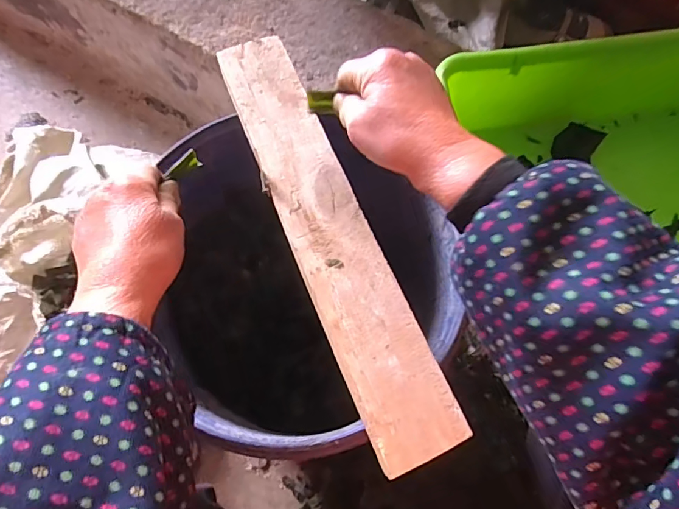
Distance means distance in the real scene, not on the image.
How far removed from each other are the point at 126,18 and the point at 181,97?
0.16 m

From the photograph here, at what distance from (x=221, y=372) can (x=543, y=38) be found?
2.867ft

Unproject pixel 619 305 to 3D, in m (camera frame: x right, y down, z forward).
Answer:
(0.125, 0.023, 0.210)

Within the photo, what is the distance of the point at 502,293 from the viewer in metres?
0.23

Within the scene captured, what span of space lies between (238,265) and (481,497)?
410 millimetres

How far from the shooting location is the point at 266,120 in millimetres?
392

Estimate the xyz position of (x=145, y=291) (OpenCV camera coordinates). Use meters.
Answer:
(-0.114, 0.022, 0.275)

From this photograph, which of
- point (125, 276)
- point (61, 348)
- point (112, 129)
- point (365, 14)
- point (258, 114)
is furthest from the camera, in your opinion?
point (112, 129)

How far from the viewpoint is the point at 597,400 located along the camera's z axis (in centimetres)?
21.2

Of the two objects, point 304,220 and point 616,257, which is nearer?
point 616,257

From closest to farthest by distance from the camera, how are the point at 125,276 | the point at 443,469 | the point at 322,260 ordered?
the point at 125,276 < the point at 322,260 < the point at 443,469

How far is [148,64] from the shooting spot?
816mm

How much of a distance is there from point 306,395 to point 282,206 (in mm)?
261

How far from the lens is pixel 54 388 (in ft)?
0.73

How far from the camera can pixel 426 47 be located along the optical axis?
0.69m

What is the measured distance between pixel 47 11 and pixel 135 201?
83.5 cm

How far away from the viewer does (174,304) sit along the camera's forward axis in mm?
499

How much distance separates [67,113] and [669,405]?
3.473ft

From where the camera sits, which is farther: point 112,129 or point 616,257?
point 112,129

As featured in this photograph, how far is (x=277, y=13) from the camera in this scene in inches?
27.94

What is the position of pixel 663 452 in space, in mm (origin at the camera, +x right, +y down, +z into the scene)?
(146, 89, 211)

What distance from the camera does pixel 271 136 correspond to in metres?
0.39
